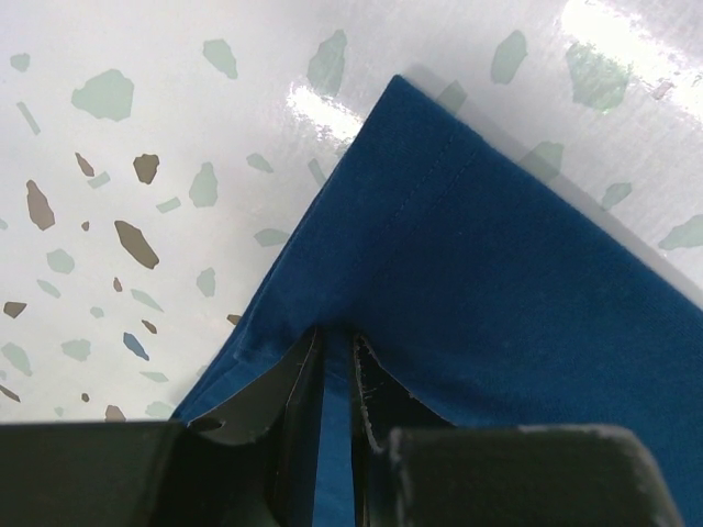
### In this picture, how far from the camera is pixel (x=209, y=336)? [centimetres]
Roughly 17.4 cm

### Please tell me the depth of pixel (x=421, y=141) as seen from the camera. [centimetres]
Roughly 11.3 cm

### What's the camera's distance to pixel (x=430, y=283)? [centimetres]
Roughly 13.2 cm

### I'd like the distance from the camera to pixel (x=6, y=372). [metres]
Roughly 0.233 m

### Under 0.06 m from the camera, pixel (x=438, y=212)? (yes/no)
No

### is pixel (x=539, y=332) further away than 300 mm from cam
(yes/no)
No

